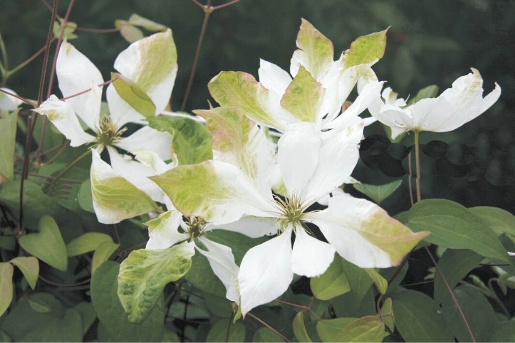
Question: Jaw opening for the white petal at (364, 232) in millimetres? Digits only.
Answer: 20

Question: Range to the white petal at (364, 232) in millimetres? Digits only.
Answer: 305

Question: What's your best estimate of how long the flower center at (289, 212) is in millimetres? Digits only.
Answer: 14

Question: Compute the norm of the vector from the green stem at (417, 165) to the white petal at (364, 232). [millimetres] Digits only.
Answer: 72

